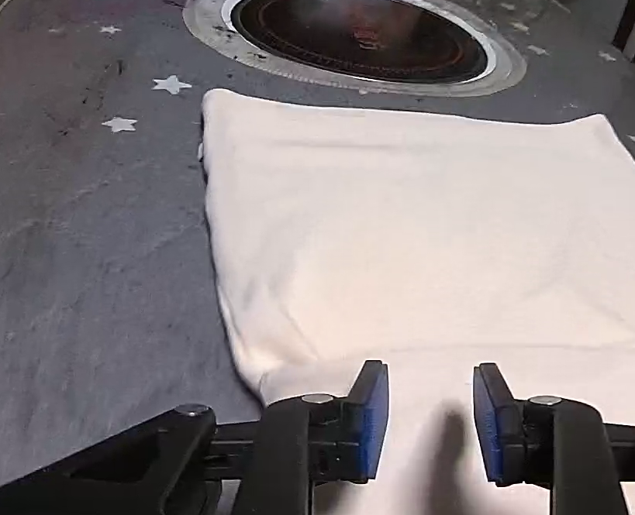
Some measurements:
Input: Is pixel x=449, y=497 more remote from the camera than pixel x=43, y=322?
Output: No
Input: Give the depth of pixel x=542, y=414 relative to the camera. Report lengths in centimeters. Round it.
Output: Close to 10 cm.
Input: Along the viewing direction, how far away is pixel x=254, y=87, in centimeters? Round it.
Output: That's 37 cm.
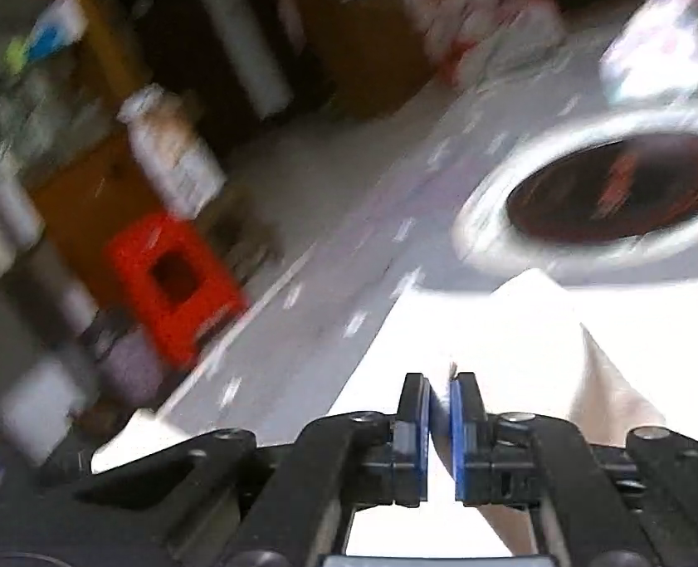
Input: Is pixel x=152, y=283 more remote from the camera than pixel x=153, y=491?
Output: Yes
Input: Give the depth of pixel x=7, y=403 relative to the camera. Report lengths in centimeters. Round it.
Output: Close to 178 cm.
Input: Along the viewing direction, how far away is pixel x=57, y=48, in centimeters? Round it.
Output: That's 219 cm.
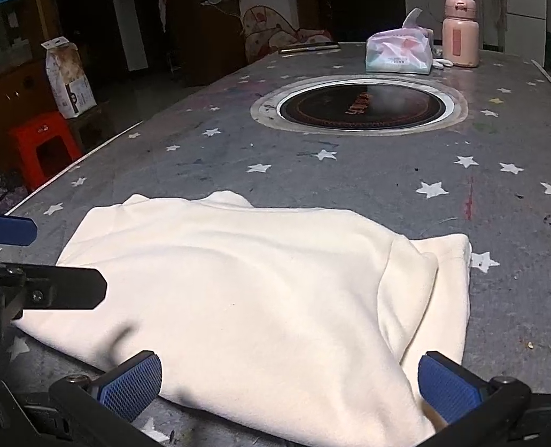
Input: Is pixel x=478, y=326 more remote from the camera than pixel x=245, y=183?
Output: No
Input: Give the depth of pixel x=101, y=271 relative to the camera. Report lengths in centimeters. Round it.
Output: Close to 25 cm.
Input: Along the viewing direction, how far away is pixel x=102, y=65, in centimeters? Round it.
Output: That's 428 cm.
